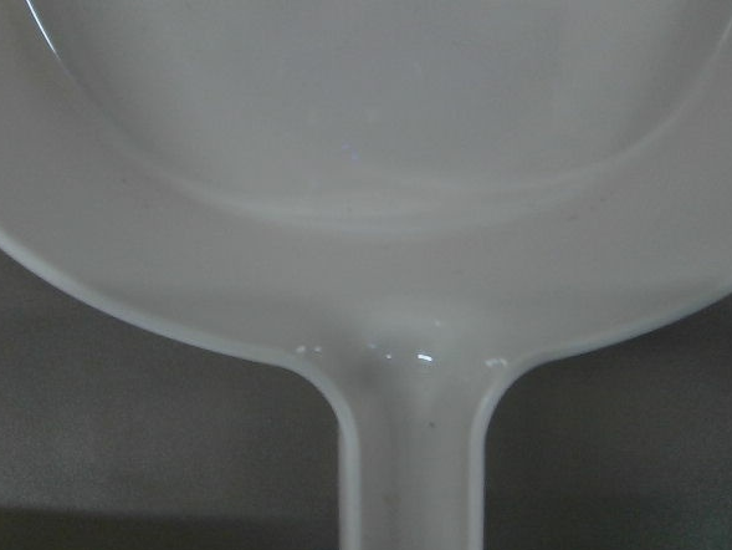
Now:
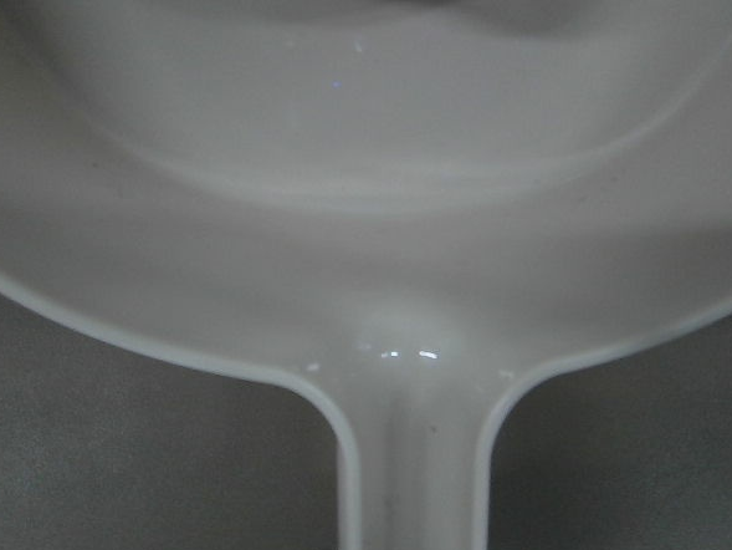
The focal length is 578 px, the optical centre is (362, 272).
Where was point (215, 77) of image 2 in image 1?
out of view
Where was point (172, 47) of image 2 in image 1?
out of view
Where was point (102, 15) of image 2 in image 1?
out of view
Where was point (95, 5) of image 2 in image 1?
out of view
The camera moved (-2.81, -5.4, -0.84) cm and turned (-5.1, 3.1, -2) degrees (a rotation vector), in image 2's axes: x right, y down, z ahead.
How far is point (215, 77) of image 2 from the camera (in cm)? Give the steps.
Same point in image 1: out of view, so can't triangulate
Depth by eye ≈ 15.0 cm
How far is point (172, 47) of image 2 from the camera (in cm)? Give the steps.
Same point in image 1: out of view, so can't triangulate
Depth by eye ≈ 14.7 cm
